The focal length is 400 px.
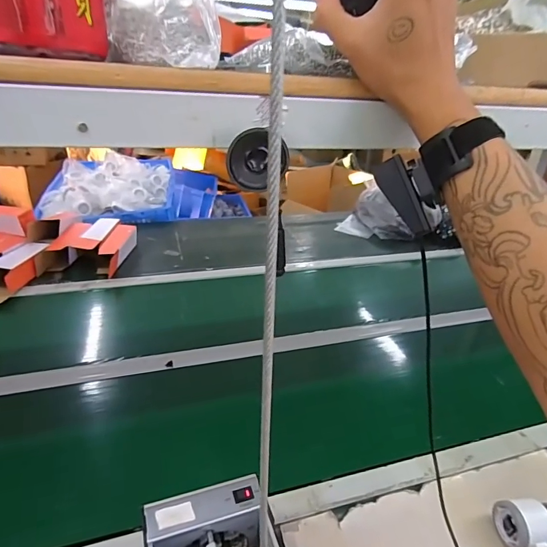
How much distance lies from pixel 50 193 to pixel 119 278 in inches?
25.77

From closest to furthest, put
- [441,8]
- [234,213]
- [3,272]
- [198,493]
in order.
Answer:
[441,8] < [198,493] < [3,272] < [234,213]

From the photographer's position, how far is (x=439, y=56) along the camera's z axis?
0.304 meters

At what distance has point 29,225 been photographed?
109.1 cm

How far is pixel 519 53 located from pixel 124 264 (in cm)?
103.9

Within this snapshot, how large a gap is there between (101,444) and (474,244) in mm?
1186

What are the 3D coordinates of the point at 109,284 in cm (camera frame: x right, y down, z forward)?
(-43.2, 2.9, 106.3)

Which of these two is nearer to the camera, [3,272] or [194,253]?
[3,272]

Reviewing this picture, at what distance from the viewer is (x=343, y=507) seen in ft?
1.871

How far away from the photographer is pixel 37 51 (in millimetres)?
274

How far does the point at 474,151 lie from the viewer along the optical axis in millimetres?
286

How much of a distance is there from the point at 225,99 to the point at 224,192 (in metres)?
2.482

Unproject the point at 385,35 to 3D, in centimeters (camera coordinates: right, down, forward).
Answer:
(8.3, -17.8, 30.0)

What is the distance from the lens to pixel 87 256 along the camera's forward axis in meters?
1.181

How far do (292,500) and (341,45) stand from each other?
570mm

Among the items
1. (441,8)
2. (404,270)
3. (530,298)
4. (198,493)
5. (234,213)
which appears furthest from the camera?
(234,213)

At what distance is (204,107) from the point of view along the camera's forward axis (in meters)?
0.309

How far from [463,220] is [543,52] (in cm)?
26.2

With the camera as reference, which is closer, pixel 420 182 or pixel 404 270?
pixel 420 182

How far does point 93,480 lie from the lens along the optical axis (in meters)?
1.124

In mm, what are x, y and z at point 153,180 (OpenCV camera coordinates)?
(-483, -377, 1625)

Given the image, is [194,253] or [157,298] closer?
[157,298]

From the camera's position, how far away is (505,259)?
0.265 metres
